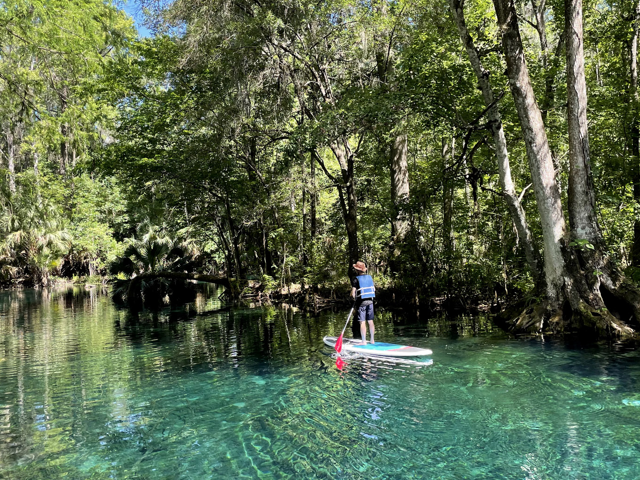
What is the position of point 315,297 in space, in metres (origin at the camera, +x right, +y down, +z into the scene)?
(-0.23, 2.36, 21.81)

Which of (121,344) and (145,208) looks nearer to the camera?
(121,344)

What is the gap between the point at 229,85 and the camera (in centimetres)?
1867

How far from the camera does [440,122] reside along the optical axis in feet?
51.6

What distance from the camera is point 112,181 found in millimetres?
37558

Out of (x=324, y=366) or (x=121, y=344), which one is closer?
(x=324, y=366)

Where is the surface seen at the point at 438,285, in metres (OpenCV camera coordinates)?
(3.99, 1.54, 18.19)

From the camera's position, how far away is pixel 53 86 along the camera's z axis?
1223cm

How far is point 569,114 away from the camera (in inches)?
498

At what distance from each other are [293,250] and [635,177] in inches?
569

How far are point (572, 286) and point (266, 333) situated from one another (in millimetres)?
8197

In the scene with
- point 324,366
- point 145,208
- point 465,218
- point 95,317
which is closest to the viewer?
point 324,366

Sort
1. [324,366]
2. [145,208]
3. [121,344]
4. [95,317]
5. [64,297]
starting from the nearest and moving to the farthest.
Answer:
[324,366] → [121,344] → [95,317] → [145,208] → [64,297]

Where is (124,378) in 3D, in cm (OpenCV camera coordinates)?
(-382, 270, 1017)

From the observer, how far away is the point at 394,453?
5.95 metres

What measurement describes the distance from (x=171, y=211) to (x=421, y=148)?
494 inches

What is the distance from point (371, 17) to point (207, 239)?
18.8m

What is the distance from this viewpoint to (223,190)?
23.6 m

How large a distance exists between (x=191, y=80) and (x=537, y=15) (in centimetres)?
1284

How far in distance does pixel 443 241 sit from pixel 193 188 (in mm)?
11012

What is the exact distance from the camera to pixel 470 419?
6969 mm

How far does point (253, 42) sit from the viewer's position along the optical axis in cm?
1792

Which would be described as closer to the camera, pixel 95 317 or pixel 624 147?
pixel 624 147
